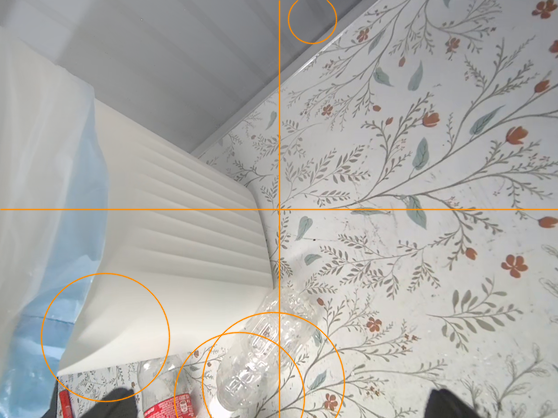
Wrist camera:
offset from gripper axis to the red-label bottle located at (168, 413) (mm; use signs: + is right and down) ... [-144, 279]
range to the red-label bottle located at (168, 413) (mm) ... 387
